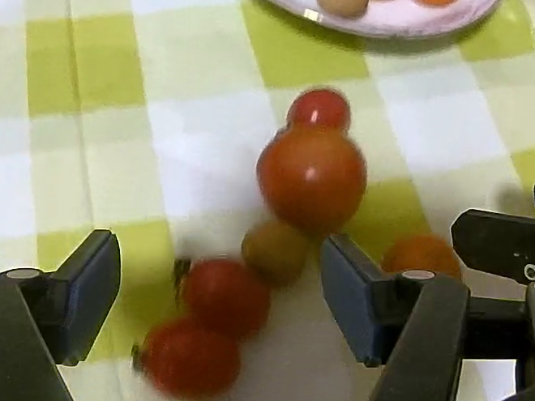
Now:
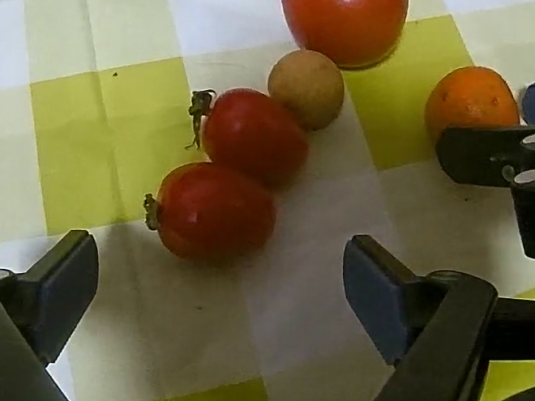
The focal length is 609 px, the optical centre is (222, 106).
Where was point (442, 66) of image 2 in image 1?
[398, 225]
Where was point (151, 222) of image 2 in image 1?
[137, 366]
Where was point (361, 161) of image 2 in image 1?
[319, 313]
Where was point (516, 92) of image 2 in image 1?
hidden
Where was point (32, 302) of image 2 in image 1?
on the gripper
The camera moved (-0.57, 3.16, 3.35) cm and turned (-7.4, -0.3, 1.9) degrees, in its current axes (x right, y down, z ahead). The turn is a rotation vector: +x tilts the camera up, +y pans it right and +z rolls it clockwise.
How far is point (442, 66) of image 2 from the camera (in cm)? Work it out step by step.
Same point in image 1: (398, 225)
Lens distortion: too large to triangulate
Estimated depth ~ 22.4 cm
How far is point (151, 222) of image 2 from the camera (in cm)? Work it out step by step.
Same point in image 1: (137, 366)
Lens distortion: too large to triangulate
Estimated depth ~ 17.1 cm
